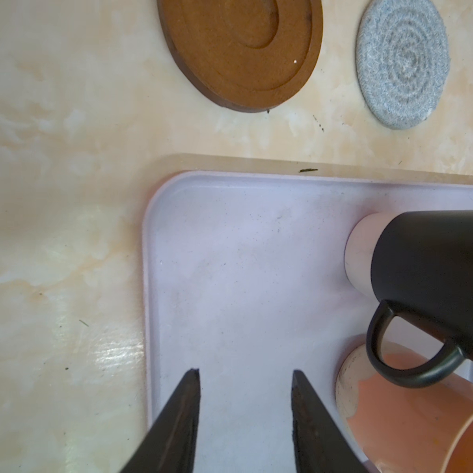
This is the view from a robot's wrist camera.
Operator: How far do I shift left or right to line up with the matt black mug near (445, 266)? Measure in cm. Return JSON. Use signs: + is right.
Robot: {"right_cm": 11.5}
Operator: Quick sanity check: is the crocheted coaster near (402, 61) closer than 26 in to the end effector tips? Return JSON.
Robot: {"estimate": true}
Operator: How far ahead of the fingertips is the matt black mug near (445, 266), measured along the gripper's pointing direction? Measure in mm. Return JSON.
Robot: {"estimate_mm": 63}
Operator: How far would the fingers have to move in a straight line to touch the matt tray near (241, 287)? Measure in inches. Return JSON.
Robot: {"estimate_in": 3.9}
